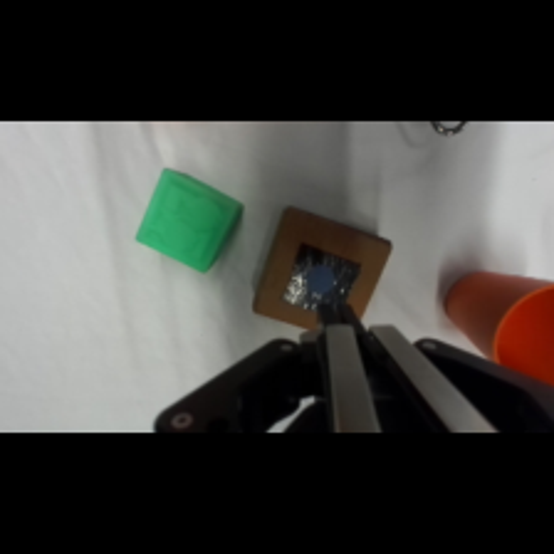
Question: If you extend the line from the brown block at column 298, row 228 through the green block at column 186, row 221 beyond the green block at column 186, row 221, does it keep heading left or right horizontally?
Answer: left

Question: To drag the green block at column 186, row 221 toward the centre of the photo, which way should it be pulled, right or left?
Answer: right

